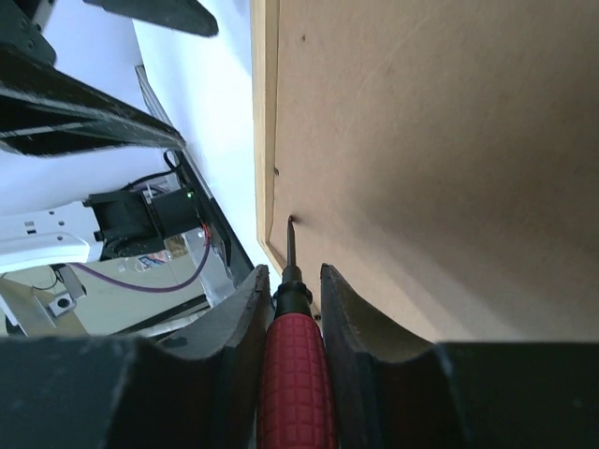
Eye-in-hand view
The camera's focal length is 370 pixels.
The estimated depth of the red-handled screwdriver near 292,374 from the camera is 0.091 m.
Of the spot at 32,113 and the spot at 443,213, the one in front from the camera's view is the spot at 443,213.
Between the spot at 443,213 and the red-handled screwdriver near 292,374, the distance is 0.070 m.
